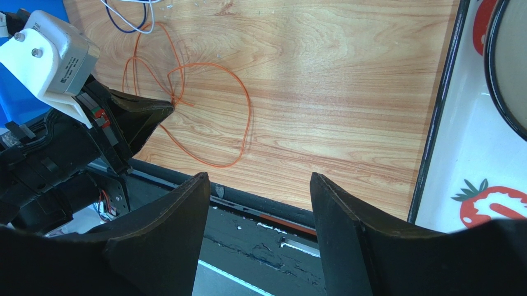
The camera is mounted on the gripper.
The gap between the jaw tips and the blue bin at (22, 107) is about 369 mm.
